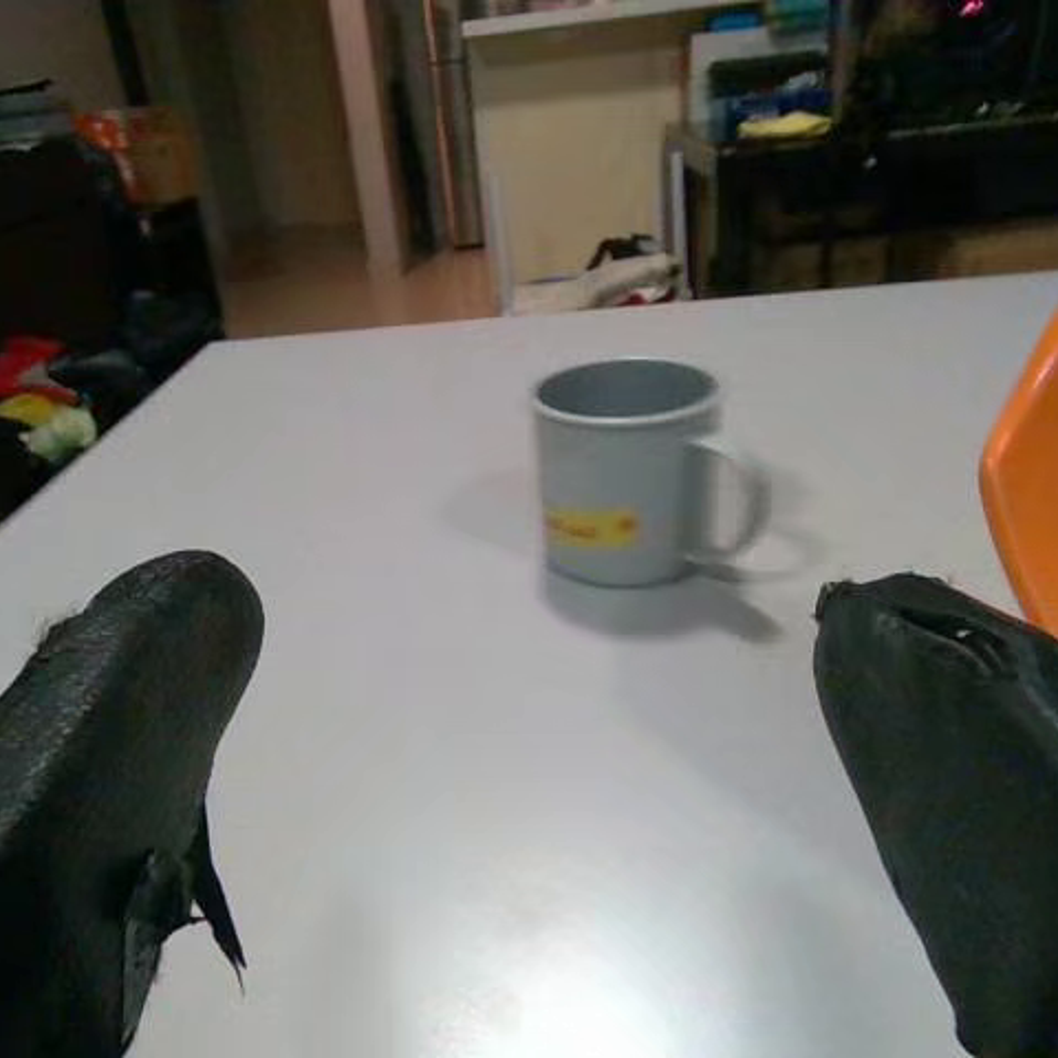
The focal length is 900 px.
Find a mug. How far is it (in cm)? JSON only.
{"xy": [631, 472], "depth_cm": 34.8}
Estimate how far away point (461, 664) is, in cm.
35.0
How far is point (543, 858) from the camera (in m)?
0.263
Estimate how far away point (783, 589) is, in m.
0.362
